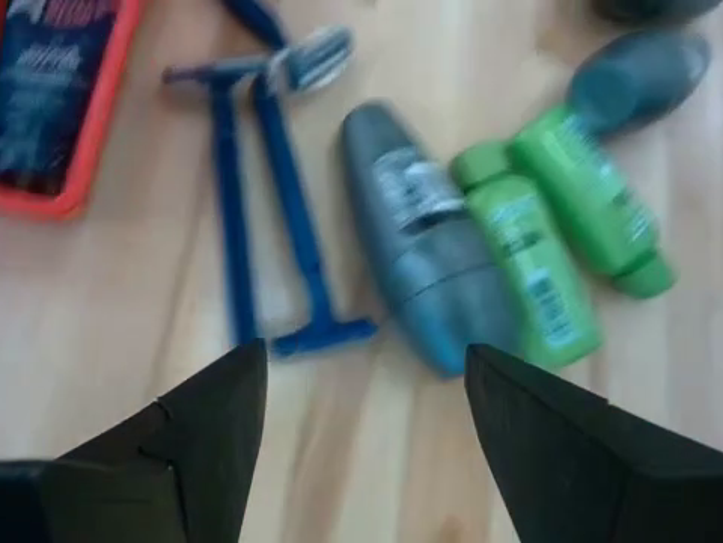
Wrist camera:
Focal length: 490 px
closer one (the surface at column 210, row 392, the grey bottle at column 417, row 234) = surface at column 210, row 392
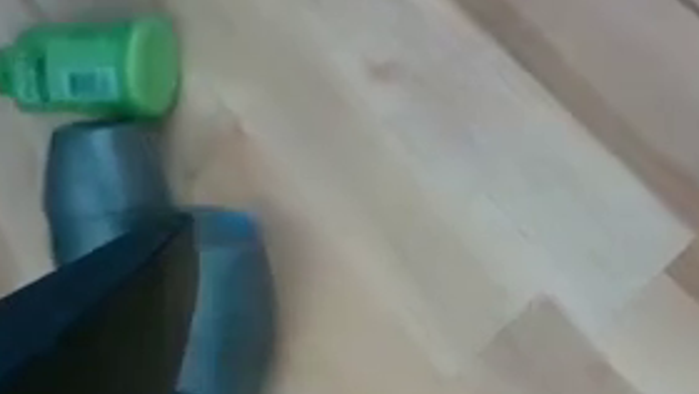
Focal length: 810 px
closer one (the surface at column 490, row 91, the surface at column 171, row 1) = surface at column 490, row 91
